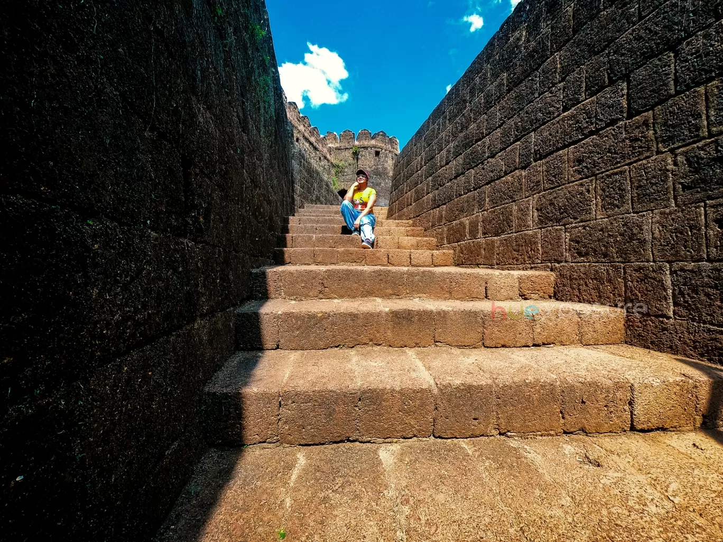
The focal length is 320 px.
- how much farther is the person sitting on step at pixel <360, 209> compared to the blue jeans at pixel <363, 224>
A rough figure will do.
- It's 0.7 metres farther away.
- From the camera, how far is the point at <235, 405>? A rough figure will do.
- That's 2.0 metres.
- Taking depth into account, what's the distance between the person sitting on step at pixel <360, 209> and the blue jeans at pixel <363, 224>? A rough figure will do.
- Best guess: 0.8 metres.
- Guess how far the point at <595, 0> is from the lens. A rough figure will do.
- It's 2.8 metres away.
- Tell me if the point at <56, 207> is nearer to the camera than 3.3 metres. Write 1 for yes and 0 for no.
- 1
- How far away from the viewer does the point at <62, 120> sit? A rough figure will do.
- Looks like 1.4 metres.
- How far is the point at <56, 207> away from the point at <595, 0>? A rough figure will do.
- ~4.2 metres
